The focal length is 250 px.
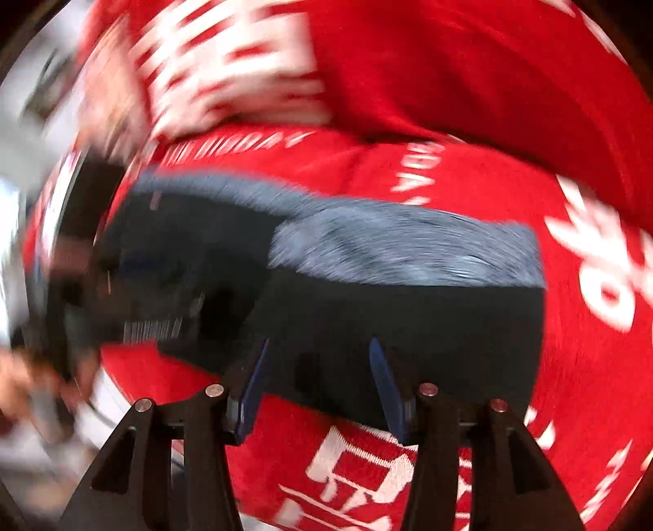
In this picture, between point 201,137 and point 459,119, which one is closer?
point 459,119

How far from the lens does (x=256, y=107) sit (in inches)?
12.29

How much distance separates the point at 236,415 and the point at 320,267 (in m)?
0.143

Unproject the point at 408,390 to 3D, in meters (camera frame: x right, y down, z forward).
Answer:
(0.028, 0.036, 0.072)

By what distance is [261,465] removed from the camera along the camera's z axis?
17.4 centimetres

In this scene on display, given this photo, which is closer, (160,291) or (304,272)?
(160,291)

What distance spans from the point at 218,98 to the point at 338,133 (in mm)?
199

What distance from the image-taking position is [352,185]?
0.275m

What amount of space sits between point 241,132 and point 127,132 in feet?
0.859

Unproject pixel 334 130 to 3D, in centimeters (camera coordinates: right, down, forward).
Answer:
(1.9, -21.5, 32.4)

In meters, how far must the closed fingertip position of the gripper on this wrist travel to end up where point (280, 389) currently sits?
0.069

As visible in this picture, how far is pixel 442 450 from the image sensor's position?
0.046 m

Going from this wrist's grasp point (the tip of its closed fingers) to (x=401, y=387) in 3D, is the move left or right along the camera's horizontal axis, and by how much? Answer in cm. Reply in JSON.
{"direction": "right", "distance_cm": 2.5}

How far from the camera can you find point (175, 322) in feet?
0.420

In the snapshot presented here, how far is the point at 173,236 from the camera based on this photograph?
26.0cm

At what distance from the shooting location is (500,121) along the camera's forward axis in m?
0.186

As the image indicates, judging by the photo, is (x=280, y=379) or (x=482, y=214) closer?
(x=280, y=379)

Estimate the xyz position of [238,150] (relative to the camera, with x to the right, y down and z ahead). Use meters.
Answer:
(-0.125, -0.190, 0.330)

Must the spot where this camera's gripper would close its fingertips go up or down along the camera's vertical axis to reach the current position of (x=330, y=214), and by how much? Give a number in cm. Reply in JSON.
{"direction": "up", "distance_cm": 9.3}

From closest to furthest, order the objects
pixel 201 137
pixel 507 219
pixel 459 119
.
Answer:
pixel 507 219 < pixel 459 119 < pixel 201 137

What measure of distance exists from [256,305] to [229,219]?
0.109m

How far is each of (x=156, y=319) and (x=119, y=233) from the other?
305 mm

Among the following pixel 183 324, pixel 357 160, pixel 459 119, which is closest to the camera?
pixel 183 324

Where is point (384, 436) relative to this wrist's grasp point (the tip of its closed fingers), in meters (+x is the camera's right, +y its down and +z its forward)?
(0.045, 0.080, 0.027)

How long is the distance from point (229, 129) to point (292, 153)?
0.533 feet

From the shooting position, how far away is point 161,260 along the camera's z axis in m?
0.250

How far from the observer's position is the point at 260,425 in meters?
0.187
